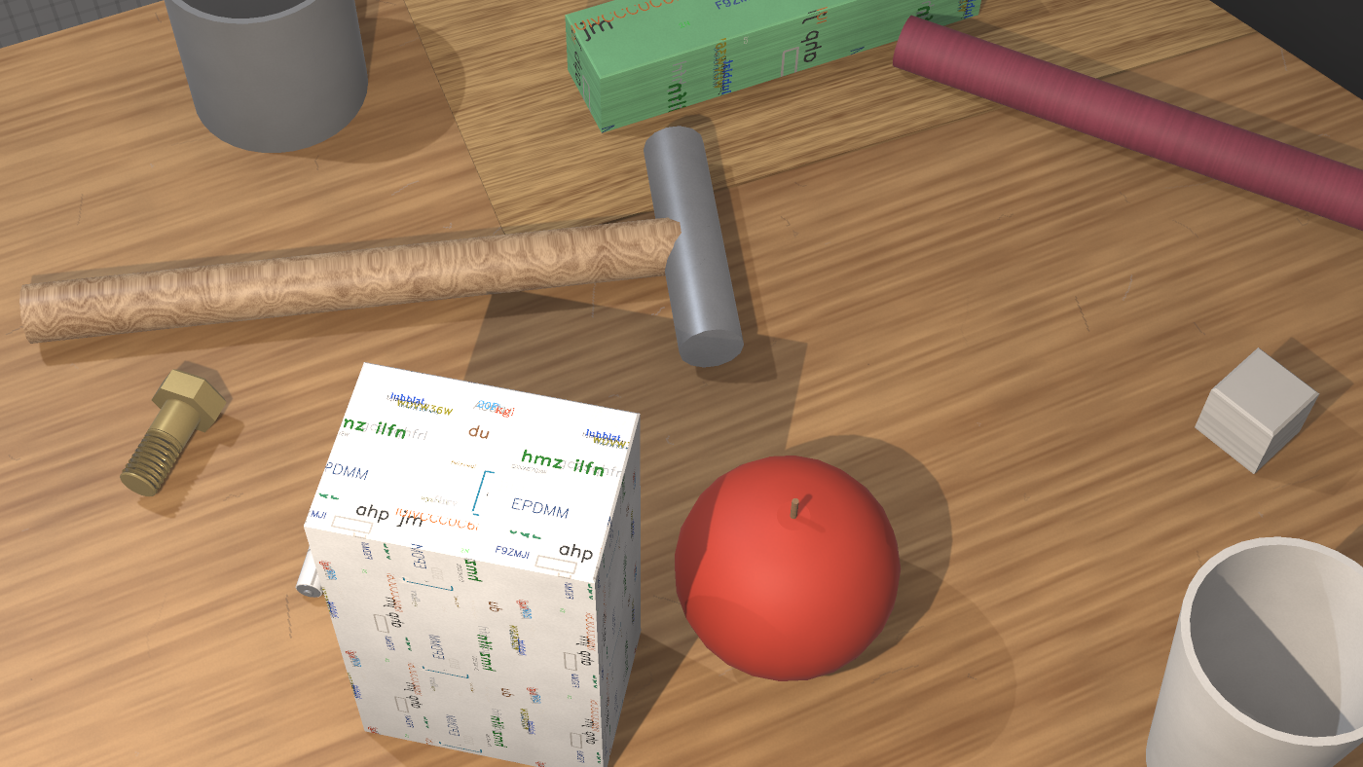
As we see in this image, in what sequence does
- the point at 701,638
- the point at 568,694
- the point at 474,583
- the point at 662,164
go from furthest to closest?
1. the point at 662,164
2. the point at 701,638
3. the point at 568,694
4. the point at 474,583

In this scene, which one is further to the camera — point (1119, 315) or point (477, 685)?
point (1119, 315)

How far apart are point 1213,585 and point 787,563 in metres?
0.144

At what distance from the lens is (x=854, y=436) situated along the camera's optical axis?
2.576ft

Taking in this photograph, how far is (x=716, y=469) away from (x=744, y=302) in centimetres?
8.5

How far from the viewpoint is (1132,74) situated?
899mm

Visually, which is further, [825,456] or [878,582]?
[825,456]

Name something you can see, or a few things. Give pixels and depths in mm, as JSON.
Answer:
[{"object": "cube", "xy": [1256, 410], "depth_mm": 759}, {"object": "box", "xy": [483, 565], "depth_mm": 578}]

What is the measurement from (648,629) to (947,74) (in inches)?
11.97

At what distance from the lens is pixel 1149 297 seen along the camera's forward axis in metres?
0.827

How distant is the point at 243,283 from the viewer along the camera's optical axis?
791mm

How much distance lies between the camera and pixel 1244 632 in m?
0.681

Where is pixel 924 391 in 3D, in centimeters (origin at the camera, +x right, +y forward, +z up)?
(10.1, 79.8, -0.3)

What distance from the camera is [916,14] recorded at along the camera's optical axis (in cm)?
89.6

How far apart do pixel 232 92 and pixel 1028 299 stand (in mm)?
356

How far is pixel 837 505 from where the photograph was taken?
0.681m

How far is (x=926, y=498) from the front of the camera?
769mm

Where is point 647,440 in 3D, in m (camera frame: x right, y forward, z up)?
(-0.014, 0.782, -0.023)
